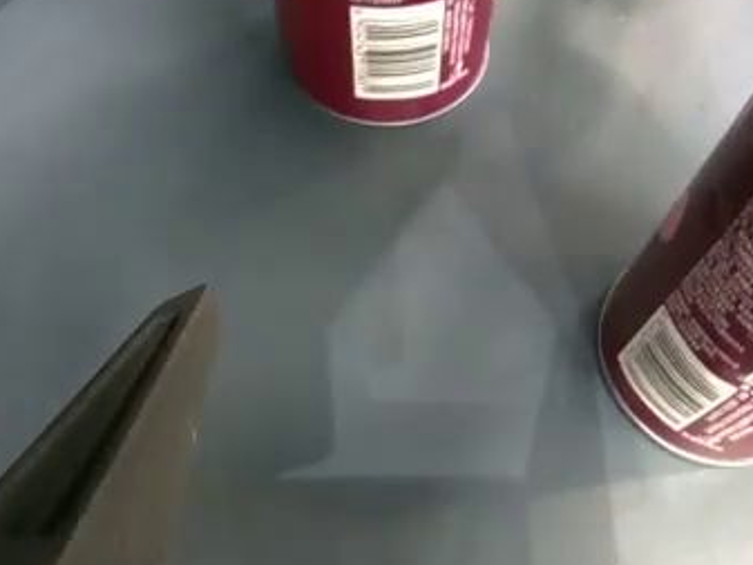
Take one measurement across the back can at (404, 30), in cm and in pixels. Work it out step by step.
True span: about 6.1 cm
Edges: (280, 30), (488, 30)
Apparent span = 488 - 280 = 208 px
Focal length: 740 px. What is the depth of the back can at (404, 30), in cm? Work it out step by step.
Depth = focal length * true span / apparent span = 740 * 6.1 / 208 = 21.7 cm
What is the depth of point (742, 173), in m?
0.133
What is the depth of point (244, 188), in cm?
22.3
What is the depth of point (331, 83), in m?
0.220
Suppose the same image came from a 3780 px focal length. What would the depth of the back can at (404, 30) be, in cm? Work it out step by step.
Depth = focal length * true span / apparent span = 3780 * 6.1 / 208 = 110.9 cm
